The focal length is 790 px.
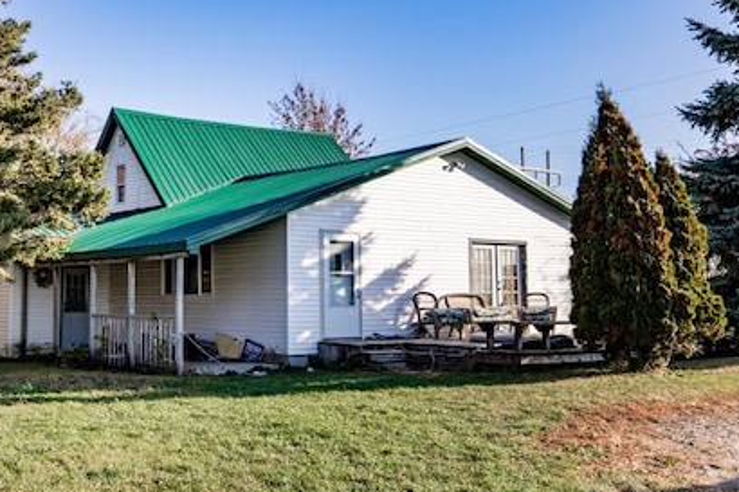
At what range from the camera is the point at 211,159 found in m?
20.4

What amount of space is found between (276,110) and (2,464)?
117 feet

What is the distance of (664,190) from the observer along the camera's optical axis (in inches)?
490

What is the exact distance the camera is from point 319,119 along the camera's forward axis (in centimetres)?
4023

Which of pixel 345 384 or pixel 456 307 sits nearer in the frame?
pixel 345 384

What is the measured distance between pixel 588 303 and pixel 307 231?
4953mm

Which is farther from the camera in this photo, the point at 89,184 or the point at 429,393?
the point at 89,184

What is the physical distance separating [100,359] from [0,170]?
4684 mm

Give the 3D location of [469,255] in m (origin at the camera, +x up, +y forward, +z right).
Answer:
(-0.18, 16.86, 2.06)

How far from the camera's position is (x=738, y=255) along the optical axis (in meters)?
15.9

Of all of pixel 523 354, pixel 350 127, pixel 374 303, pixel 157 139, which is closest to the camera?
pixel 523 354

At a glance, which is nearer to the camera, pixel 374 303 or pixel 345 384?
pixel 345 384

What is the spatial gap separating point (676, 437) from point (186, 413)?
501 centimetres

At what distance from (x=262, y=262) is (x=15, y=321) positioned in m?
6.63

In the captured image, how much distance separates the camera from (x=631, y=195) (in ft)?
38.5

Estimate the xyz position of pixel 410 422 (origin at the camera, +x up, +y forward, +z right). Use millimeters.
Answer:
(-1784, 8192, 396)

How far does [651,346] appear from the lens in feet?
38.5

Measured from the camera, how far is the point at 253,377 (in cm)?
1245

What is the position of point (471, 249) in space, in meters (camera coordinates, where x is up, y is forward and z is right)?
(-0.06, 16.93, 2.11)

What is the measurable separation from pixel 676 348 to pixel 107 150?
15.3 m

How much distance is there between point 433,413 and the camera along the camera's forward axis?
8676mm

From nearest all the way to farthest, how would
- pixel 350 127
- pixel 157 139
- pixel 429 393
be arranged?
1. pixel 429 393
2. pixel 157 139
3. pixel 350 127

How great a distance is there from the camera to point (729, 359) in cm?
1472
